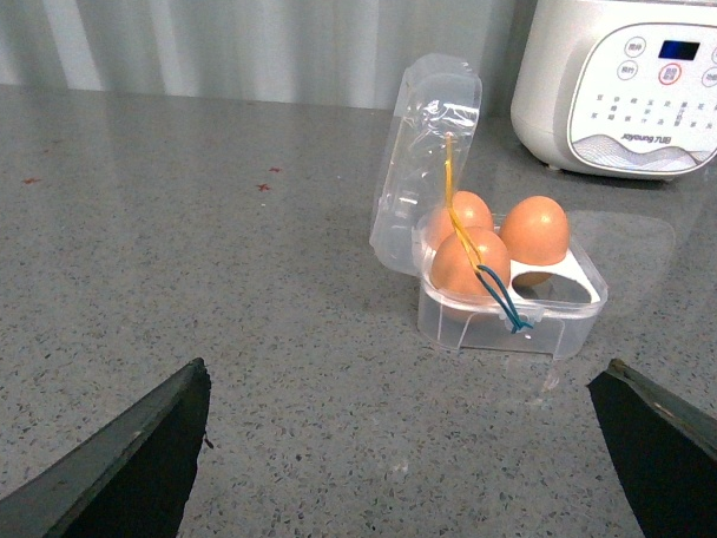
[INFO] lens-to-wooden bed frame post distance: not in frame
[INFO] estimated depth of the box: 0.243 m
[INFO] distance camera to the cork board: cork board not found
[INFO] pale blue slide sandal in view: 0
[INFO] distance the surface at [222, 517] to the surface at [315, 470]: 0.038 m
